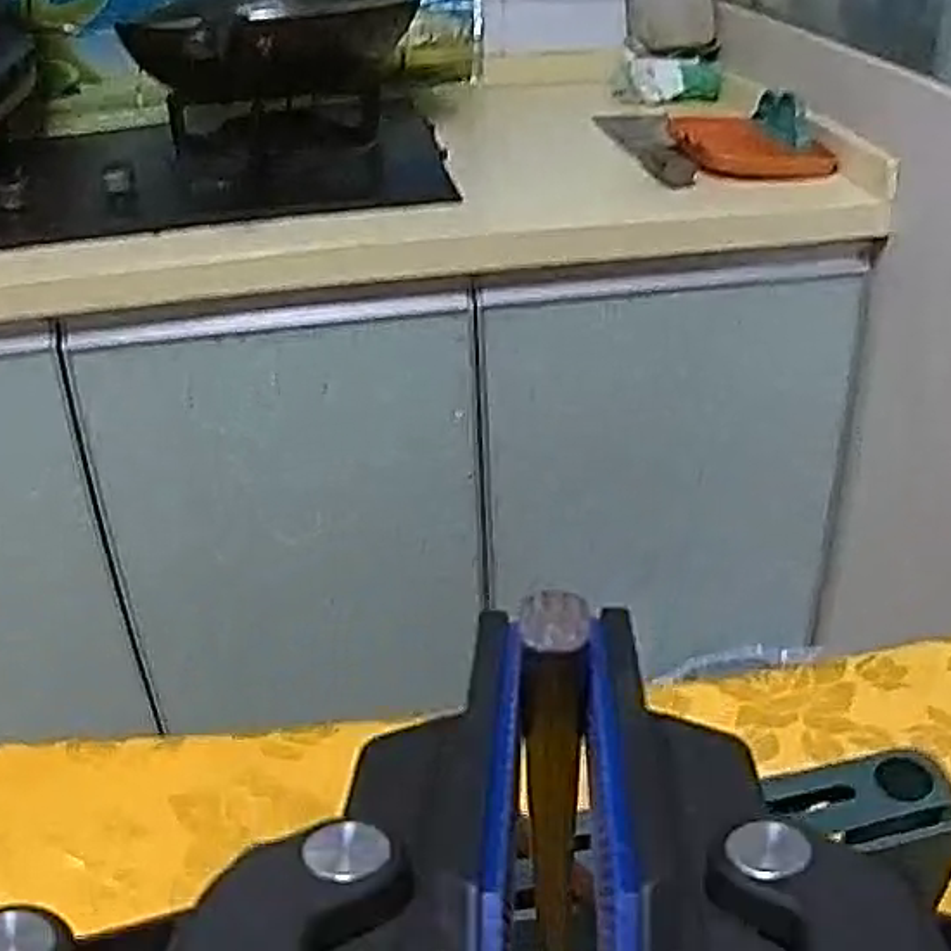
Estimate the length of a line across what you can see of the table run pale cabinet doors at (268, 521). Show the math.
Physical span ≈ 36.4 cm
Endpoints: (108, 537), (481, 500)
Span in the image = √((481 - 108)² + (537 - 500)²) = 375 px
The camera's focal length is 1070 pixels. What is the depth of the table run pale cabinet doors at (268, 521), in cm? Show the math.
Depth = focal length · physical span / span in the image = 1070 · 36.4 / 375 = 103.9 cm
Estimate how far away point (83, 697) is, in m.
1.04
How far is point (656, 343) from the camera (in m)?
0.98
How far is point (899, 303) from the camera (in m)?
0.96
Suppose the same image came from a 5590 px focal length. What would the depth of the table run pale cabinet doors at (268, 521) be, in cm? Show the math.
Depth = focal length · physical span / span in the image = 5590 · 36.4 / 375 = 542.6 cm
